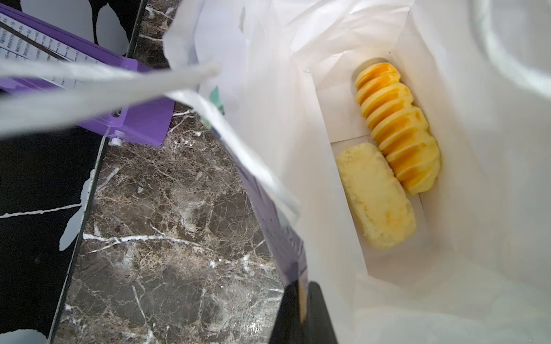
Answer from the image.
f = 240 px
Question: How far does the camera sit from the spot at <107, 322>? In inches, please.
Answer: 13.6 inches

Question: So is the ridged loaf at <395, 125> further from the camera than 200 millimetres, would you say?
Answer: yes

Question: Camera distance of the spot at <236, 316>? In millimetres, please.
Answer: 317 millimetres

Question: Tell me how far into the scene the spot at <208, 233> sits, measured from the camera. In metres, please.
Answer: 0.334 metres

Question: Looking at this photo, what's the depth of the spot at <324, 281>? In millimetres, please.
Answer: 161 millimetres

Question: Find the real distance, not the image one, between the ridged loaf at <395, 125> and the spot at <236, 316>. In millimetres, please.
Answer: 283 millimetres

